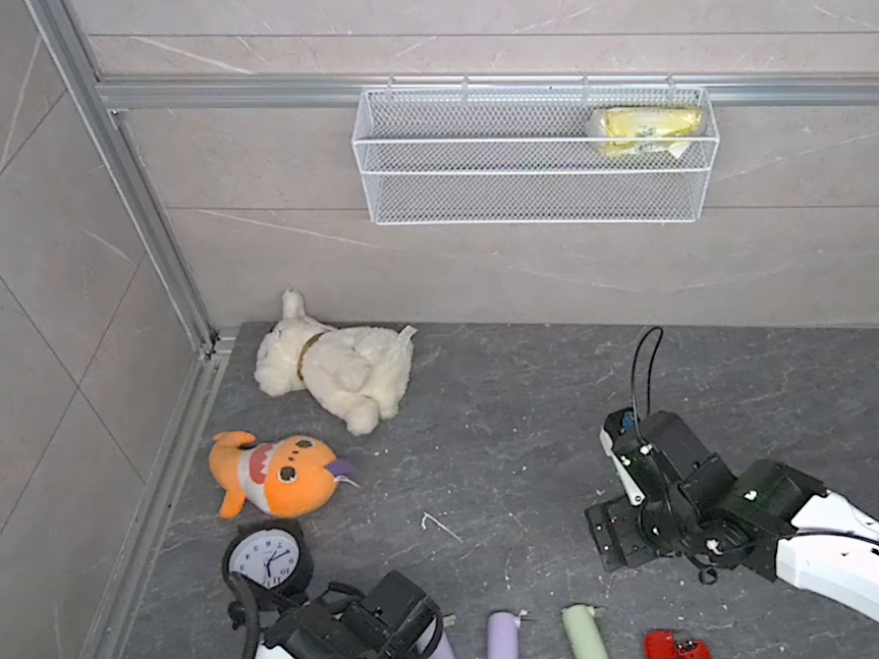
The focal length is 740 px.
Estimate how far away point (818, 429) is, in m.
1.109
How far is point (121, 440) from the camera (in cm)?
103.4
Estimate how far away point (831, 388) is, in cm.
116.7
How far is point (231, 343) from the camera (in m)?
1.233
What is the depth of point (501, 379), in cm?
118.0
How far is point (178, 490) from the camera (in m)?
1.056
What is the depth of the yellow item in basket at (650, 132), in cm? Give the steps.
Opposite edges: (604, 132), (697, 132)
Physical size ≈ 10.9 cm
Size in pixels = 697 − 604 = 93 px
Depth = focal length × physical size / size in pixels = 740 × 10.9 / 93 = 86.7 cm
